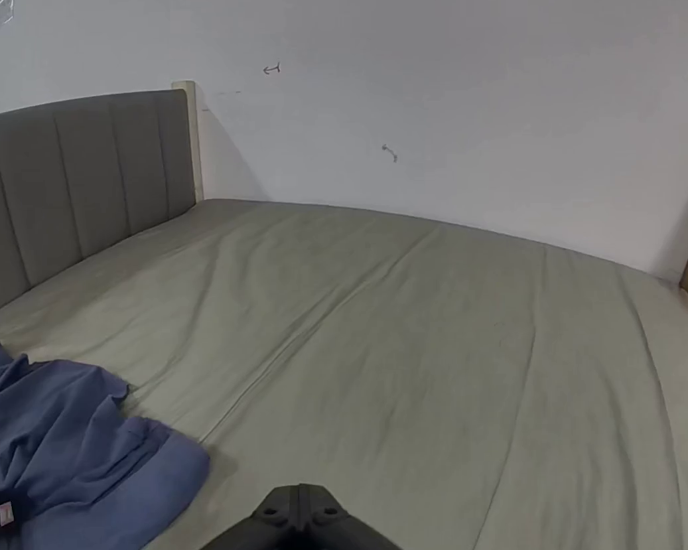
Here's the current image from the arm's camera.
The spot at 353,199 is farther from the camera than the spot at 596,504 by 80.8 cm.
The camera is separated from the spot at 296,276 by 63.0 cm.
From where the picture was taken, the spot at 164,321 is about 48.2 cm away.
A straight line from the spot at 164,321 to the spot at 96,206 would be 45.0 cm long.
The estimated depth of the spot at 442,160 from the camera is 96.1 cm.
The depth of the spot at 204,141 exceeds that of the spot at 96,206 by 37.2 cm.
